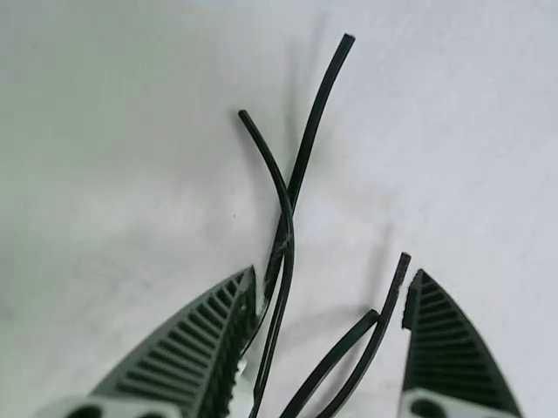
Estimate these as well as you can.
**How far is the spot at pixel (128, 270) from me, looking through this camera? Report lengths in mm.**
155

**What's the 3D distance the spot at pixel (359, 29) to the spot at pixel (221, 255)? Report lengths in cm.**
11.3

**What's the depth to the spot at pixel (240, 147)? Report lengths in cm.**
16.0

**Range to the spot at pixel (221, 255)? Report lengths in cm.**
16.1

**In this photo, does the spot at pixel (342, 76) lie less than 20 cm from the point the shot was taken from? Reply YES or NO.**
YES.

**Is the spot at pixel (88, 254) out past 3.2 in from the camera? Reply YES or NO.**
YES.

